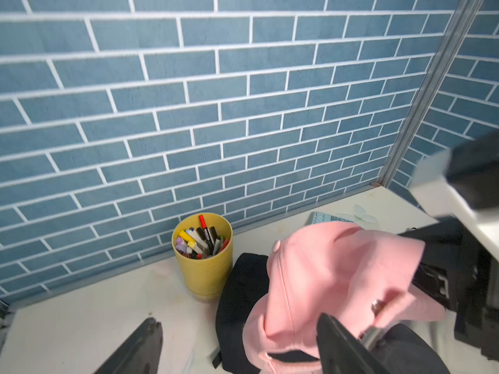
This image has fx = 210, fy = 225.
**Does the claw lie to the right of the small silver buckle near x=376, y=304 here? (Y/N)**
N

**would the gripper's fingertips end up short of the pink strap near x=396, y=299 after going 10 centimeters forward? (Y/N)**
N

**Would you say the pink strap near x=396, y=299 sits to the right of the claw? (Y/N)**
Y

